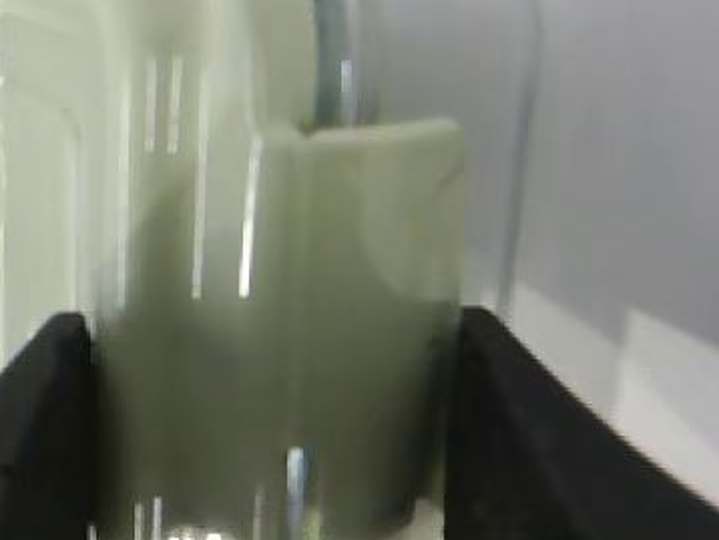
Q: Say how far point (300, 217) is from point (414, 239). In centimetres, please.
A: ~1.3 centimetres
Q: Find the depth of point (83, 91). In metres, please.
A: ~0.108 metres
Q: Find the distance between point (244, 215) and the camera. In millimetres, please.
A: ~92 millimetres
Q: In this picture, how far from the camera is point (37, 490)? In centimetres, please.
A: ~9.2 centimetres
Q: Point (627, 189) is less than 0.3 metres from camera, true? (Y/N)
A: Y
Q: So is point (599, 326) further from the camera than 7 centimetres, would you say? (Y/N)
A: Y
